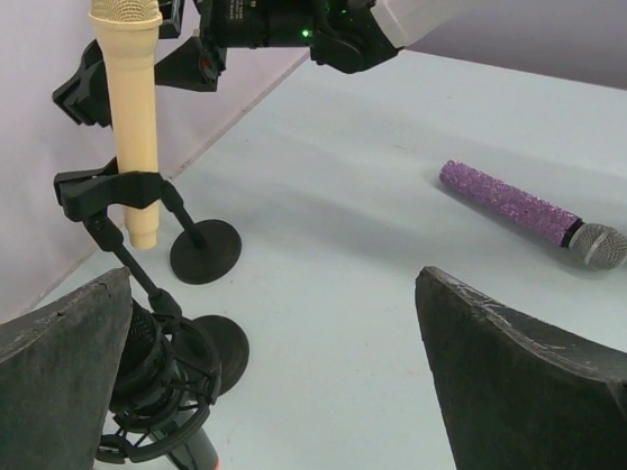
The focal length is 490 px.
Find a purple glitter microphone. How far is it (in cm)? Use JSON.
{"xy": [523, 206], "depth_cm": 59.7}
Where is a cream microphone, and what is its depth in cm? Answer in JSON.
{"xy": [133, 93], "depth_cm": 36.0}
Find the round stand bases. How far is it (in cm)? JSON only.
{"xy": [206, 252], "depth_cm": 70.3}
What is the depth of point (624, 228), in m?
0.58
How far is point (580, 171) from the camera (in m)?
0.65
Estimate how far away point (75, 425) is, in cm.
10.8
